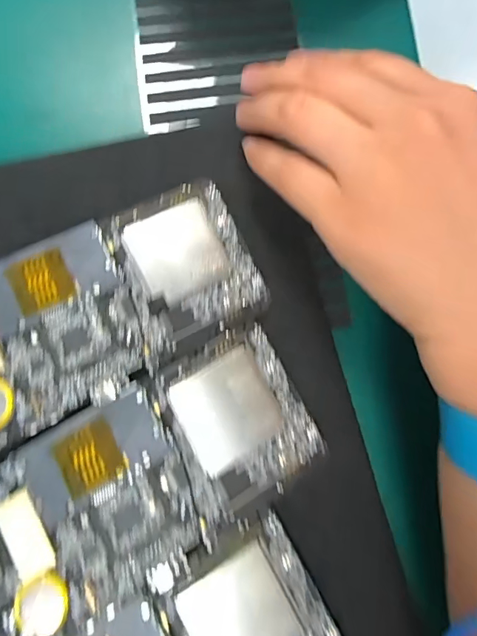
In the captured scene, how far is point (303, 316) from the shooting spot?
0.223 m

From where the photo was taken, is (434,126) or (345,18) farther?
(345,18)

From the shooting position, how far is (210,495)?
0.206 m

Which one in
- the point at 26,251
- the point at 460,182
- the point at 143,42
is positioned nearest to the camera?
the point at 460,182

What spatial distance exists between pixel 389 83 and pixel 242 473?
17.3 cm

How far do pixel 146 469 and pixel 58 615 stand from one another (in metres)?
0.061

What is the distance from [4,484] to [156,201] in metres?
0.137

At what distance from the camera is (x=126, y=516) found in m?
0.199

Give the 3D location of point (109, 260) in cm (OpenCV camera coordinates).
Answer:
(-6.1, -2.8, 19.2)

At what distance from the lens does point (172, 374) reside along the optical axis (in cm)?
20.2

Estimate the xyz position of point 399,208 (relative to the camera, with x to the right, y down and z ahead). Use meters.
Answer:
(0.053, -0.037, 0.139)

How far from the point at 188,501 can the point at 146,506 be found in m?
0.018

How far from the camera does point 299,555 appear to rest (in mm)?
217

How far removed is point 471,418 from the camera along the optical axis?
150mm

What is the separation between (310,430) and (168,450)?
6.5 cm

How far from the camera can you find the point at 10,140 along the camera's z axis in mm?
728

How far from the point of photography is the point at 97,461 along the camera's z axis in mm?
195

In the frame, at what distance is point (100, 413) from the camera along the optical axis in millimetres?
195

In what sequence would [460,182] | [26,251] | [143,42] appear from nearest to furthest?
[460,182] → [26,251] → [143,42]

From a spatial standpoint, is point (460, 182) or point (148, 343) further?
point (148, 343)

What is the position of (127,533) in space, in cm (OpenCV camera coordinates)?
(-4.8, 8.6, 19.9)

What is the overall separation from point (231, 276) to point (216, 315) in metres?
0.020

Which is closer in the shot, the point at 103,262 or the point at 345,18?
the point at 103,262
